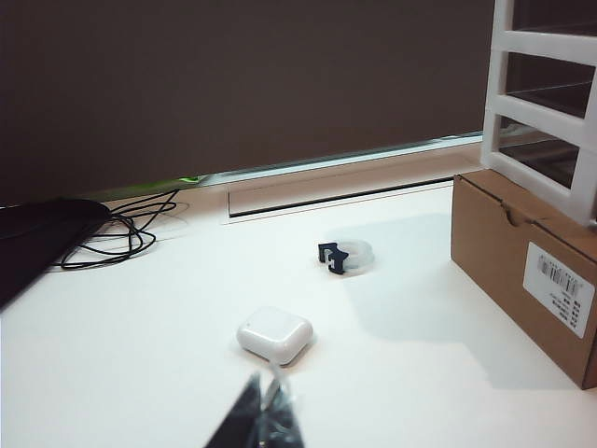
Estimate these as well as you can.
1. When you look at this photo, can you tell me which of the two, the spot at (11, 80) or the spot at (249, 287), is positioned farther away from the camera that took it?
I think the spot at (11, 80).
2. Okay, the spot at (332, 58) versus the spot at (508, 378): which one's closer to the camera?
The spot at (508, 378), it seems.
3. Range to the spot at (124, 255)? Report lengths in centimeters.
Somewhere near 49.3 centimetres.
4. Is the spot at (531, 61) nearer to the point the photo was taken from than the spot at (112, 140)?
yes
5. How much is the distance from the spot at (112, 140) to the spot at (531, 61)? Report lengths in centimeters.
Somewhere around 53.8 centimetres.
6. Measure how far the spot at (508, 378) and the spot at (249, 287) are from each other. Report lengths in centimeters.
Estimated: 23.6 centimetres.
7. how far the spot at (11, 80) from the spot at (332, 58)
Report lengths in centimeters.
~43.3 centimetres
